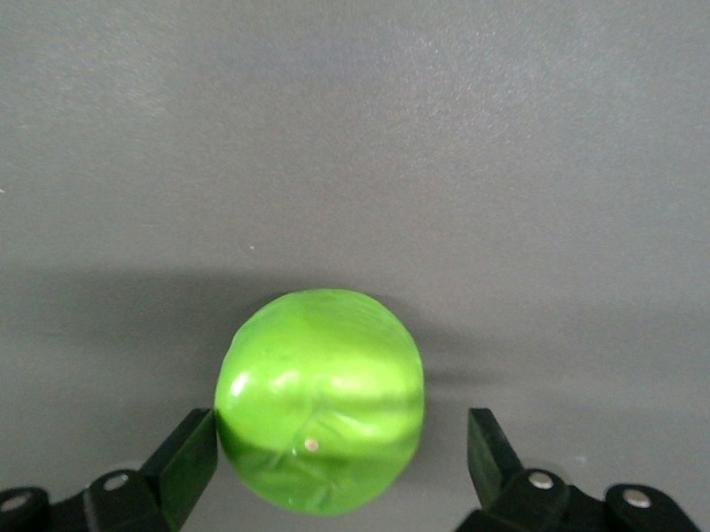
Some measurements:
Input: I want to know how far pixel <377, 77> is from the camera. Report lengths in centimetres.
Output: Approximately 18.4 cm
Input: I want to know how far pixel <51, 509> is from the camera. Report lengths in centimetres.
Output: Approximately 10.6 cm
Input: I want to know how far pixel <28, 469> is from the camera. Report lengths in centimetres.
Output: Approximately 21.2 cm
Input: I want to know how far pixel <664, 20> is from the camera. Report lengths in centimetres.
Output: Approximately 18.1 cm
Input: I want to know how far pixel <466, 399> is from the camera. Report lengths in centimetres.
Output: Approximately 20.8 cm
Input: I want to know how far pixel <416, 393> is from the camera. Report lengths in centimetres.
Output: Approximately 15.3 cm
